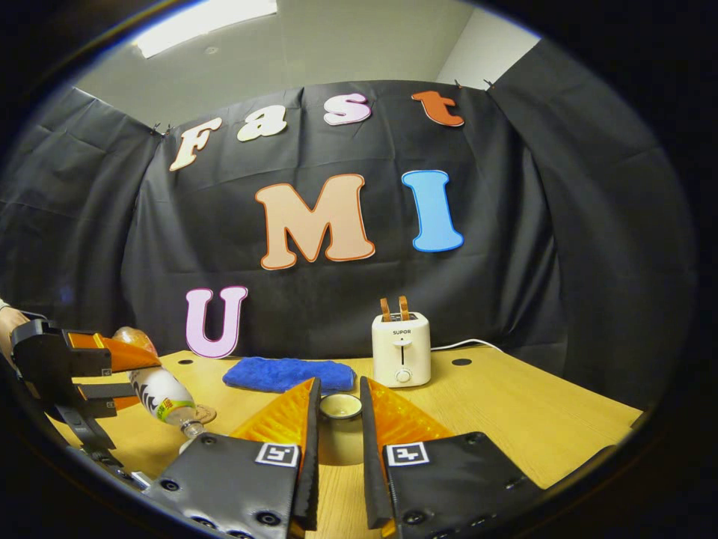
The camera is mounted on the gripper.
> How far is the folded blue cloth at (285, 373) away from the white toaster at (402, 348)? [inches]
That's roughly 12 in.
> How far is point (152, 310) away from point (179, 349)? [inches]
That's roughly 10 in.
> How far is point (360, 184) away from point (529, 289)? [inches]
That's roughly 27 in.
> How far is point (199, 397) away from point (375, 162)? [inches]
That's roughly 38 in.
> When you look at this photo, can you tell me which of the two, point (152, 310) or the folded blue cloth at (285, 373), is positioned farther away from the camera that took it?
Point (152, 310) is the more distant one.
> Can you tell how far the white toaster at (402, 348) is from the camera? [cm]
The depth is 46 cm.
